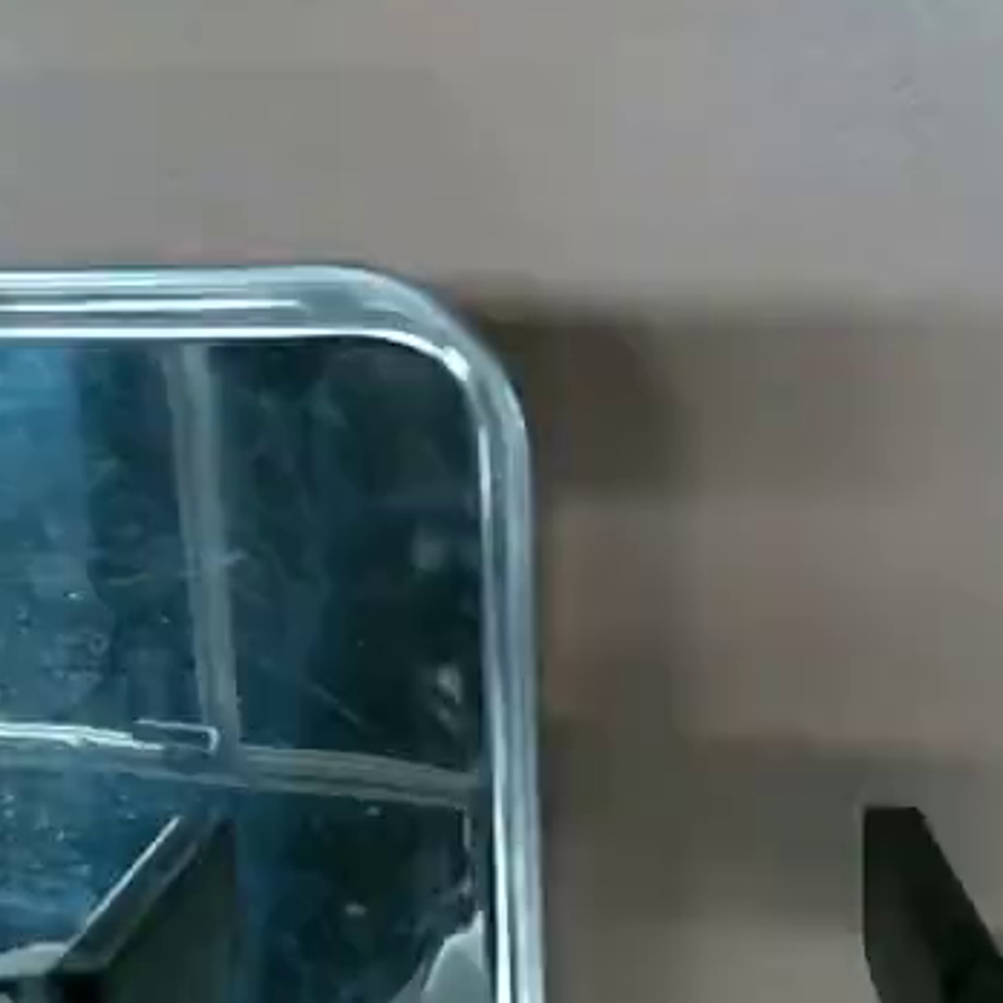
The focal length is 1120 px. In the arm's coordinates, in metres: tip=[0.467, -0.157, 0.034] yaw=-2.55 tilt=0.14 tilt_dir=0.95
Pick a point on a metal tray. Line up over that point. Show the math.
Metal tray: at (82, 557)
Where the gripper would land: (592, 732)
Error right in the picture: about -0.086 m
Error up in the picture: about 0.028 m
Picture right, in the arm's axes = (cos(yaw), sin(yaw)) = (cos(-2.55), sin(-2.55)) = (-0.830, -0.558)
Picture up, in the arm's axes = (-sin(yaw), cos(yaw)) = (0.558, -0.830)
Move = error right * picture right + error up * picture up = -0.086 * (-0.830, -0.558) + 0.028 * (0.558, -0.830) = (0.087, 0.025) m
Target = tip + move = (0.467, -0.157) + (0.087, 0.025) = (0.554, -0.132) m
Length of the move = sqrt(0.087^2 + 0.025^2) = 0.091 m
Lined up before the move (within 0.02 m)? 0.091 >= 0.02, so no
